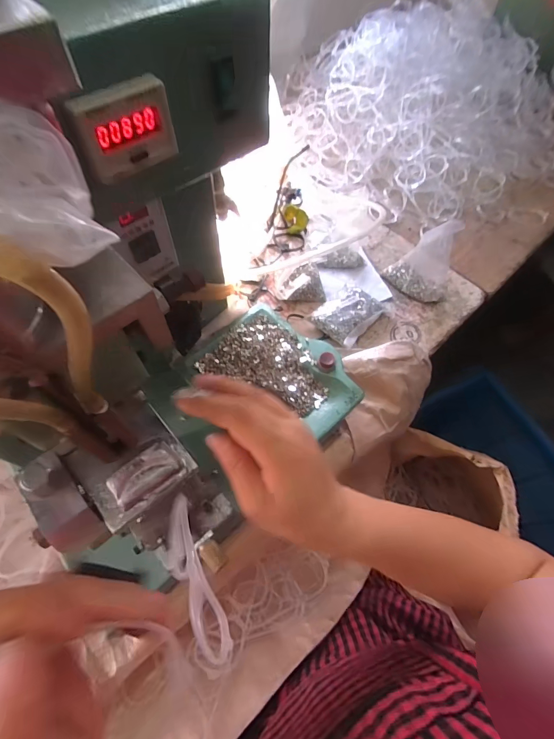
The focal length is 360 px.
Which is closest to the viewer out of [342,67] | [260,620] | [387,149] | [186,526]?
[186,526]

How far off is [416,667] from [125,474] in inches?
10.90

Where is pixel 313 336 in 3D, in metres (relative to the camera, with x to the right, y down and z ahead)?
(0.061, -0.055, 0.602)

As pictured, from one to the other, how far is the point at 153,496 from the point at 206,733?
34.4 centimetres

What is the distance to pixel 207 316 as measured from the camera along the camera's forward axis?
47.4 cm

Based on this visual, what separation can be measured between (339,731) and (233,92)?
427 millimetres

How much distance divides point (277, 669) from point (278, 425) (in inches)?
15.08

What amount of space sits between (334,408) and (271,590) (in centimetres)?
28.2

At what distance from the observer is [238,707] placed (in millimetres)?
433

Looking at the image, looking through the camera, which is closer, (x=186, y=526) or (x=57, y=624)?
(x=57, y=624)

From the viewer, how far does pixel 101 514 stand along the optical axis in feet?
0.884

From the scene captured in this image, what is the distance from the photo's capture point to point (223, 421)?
0.841 feet

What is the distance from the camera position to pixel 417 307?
0.706m

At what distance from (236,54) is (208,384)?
211mm

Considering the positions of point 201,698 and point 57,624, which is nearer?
point 57,624

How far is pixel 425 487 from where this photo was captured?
1244 mm

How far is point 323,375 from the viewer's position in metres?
0.472

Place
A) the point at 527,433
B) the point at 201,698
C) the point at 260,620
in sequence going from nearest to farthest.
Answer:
the point at 201,698, the point at 260,620, the point at 527,433

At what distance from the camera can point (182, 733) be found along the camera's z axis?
0.419 meters

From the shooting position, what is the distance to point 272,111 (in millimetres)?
991

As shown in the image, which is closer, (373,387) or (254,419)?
(254,419)

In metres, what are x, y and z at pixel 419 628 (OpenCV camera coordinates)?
(0.194, 0.352, 0.492)

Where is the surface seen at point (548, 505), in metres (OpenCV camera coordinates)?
(1.109, 0.555, 1.475)
